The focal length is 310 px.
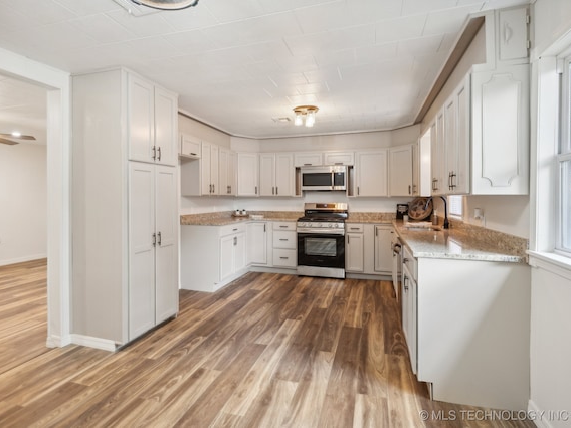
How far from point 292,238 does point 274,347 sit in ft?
8.86

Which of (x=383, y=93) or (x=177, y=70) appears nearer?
(x=177, y=70)

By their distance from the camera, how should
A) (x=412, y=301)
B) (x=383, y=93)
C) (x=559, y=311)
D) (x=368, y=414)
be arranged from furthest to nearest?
(x=383, y=93), (x=412, y=301), (x=368, y=414), (x=559, y=311)

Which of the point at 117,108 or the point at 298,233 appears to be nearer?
the point at 117,108

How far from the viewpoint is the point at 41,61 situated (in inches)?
97.9

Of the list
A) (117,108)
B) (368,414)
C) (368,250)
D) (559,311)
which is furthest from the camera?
(368,250)

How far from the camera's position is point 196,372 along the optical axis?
2286 mm

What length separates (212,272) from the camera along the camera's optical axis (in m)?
4.30

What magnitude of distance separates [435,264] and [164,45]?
2.43 metres

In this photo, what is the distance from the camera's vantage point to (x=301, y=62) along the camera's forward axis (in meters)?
2.60

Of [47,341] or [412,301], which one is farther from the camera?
[47,341]

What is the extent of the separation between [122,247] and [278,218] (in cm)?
333

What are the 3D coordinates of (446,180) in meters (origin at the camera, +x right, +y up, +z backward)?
(1.25, 0.26, -2.45)

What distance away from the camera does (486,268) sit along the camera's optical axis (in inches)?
74.3

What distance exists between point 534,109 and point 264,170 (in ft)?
13.9

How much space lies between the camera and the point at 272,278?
16.6 ft

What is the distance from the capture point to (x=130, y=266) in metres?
2.70

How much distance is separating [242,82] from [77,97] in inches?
58.2

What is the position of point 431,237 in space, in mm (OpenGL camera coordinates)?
(1320, -214, -2848)

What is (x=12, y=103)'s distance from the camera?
3.58m

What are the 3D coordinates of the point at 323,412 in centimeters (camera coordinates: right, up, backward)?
(22, -118, -186)

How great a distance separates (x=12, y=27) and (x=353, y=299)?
13.2 ft

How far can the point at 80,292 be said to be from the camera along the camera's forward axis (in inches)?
108
